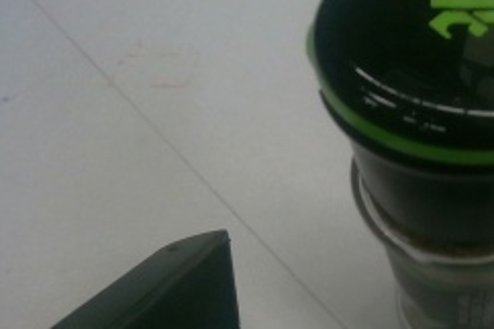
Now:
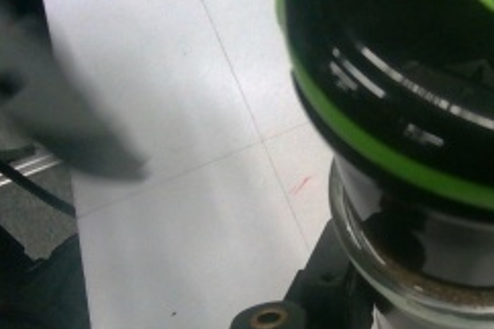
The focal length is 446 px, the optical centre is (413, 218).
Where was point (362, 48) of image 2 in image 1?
moved
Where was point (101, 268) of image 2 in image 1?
out of view
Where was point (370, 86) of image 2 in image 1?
moved
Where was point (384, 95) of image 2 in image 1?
moved
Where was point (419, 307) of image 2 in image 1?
moved
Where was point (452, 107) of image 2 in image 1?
moved
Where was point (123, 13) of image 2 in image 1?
out of view
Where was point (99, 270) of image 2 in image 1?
out of view
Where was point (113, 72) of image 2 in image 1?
out of view
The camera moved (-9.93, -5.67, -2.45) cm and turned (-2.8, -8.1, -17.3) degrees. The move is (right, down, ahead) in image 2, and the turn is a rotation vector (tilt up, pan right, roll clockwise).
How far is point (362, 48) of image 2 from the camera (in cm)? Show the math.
Match in image 1: it moved, so can't triangulate
Estimated depth ≈ 4.3 cm
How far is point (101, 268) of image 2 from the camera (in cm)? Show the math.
Match in image 1: out of view, so can't triangulate
Estimated depth ≈ 22.4 cm
